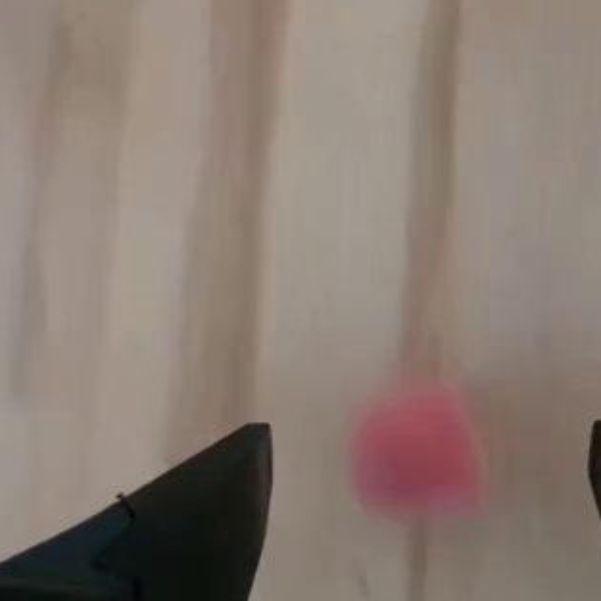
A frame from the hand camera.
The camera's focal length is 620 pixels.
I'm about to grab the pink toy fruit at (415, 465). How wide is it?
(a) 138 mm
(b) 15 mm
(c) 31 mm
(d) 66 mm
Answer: (c)
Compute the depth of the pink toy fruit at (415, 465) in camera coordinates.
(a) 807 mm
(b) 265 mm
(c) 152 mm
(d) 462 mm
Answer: (c)
